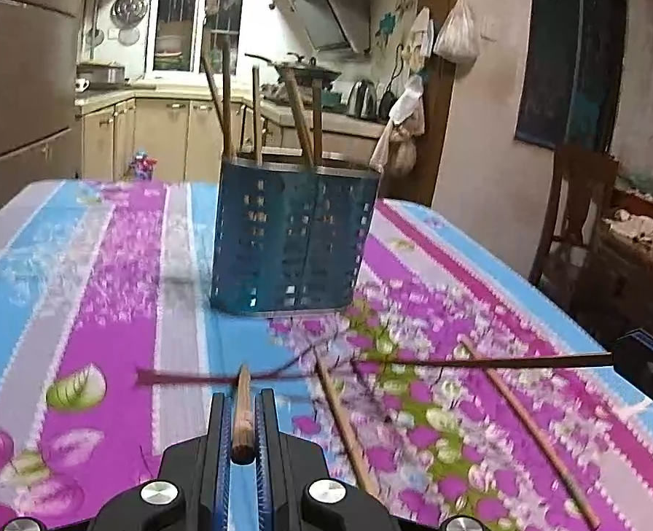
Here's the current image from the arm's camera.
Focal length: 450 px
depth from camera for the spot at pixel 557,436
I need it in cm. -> 32.7 centimeters
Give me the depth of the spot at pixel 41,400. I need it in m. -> 0.252 meters
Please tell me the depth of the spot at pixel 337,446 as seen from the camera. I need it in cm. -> 28.1 centimeters
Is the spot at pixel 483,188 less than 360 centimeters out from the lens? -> yes
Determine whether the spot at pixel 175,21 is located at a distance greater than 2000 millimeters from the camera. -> yes
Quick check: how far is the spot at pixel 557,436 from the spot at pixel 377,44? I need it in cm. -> 228.4 centimeters
